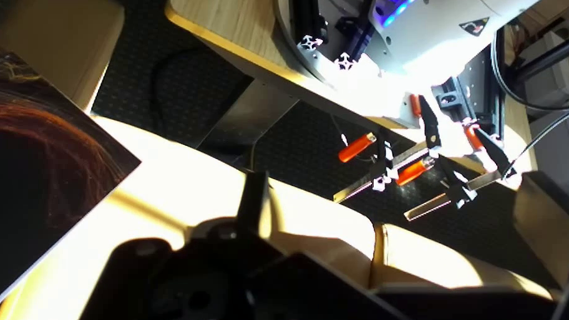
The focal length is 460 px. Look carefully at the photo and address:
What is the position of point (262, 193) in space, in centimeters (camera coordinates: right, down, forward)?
(-0.6, 1.0, 13.9)

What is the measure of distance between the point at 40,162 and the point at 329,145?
1269mm

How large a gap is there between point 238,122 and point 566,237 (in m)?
0.69

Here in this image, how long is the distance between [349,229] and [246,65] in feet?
1.41

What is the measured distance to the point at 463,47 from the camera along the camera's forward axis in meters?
0.61

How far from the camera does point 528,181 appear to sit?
14.8 centimetres

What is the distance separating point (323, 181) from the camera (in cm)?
152.0

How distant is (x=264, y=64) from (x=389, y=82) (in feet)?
0.64

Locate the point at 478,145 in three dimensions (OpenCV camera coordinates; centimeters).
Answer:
(30.6, -2.3, 70.7)

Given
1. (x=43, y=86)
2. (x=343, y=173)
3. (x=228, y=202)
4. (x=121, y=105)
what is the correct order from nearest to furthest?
(x=43, y=86), (x=228, y=202), (x=121, y=105), (x=343, y=173)

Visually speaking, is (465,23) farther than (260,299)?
Yes

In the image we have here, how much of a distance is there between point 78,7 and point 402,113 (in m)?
0.44

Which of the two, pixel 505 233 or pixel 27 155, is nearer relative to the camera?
pixel 27 155

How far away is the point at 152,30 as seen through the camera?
139.4 centimetres

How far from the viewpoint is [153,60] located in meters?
1.35

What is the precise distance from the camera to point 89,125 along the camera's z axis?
42.3 centimetres

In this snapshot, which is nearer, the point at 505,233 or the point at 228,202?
the point at 228,202

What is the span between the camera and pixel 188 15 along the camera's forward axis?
53.7 centimetres

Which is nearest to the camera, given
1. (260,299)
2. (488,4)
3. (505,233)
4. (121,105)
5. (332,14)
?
(260,299)

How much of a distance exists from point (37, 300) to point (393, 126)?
52.8 centimetres

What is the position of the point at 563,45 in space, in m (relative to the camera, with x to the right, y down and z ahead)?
(0.498, -0.205, 0.784)

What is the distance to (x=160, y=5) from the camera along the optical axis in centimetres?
144.5

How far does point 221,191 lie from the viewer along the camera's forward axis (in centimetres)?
76.5
